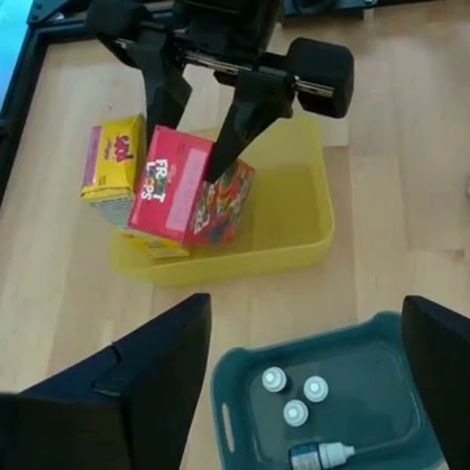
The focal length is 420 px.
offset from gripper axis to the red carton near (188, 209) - left by 61 mm and down by 21 mm
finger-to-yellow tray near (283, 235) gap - 291 mm
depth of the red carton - 277 mm
